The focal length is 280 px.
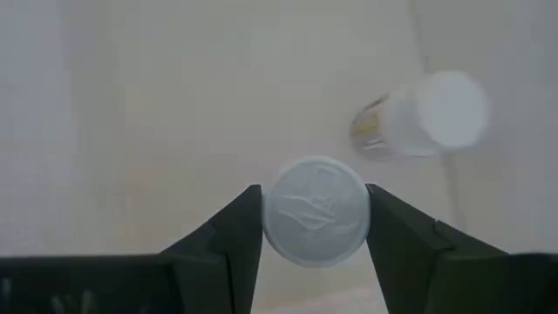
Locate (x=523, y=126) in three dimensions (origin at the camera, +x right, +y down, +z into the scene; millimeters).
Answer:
(229, -29, 261)

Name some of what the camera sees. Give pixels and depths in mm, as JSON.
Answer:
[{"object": "round white cap", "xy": [315, 210], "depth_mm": 93}, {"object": "white-capped vial", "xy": [418, 115], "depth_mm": 167}]

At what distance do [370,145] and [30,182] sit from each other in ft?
0.852

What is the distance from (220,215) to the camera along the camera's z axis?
8.1 cm

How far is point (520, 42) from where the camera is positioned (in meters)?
0.266

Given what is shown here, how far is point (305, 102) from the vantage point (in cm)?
23.7

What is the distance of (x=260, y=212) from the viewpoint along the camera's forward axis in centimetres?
9.6

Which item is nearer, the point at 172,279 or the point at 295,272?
the point at 172,279

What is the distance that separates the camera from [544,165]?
0.262m

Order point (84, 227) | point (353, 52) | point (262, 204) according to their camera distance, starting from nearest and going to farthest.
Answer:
point (262, 204), point (84, 227), point (353, 52)

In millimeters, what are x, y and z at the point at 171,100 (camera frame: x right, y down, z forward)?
(-86, -44, 222)

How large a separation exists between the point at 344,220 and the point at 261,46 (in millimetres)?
185

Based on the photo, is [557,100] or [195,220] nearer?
[195,220]

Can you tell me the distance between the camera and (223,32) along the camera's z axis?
0.760 feet

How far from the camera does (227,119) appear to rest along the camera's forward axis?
227 millimetres

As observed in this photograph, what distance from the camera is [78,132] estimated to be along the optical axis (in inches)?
8.39

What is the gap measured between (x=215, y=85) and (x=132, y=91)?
0.065m

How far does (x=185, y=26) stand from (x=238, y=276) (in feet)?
0.712
